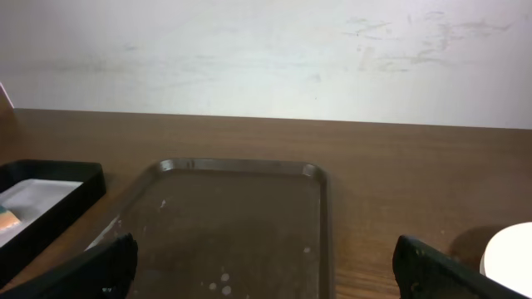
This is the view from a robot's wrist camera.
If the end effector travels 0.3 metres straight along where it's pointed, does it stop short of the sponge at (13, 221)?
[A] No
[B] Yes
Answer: A
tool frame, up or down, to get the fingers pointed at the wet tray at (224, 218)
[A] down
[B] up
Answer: A
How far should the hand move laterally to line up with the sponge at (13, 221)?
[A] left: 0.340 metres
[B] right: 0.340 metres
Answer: A
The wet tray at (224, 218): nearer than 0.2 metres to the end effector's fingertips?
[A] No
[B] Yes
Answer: A
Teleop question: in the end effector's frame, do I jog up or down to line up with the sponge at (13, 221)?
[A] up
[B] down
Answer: B
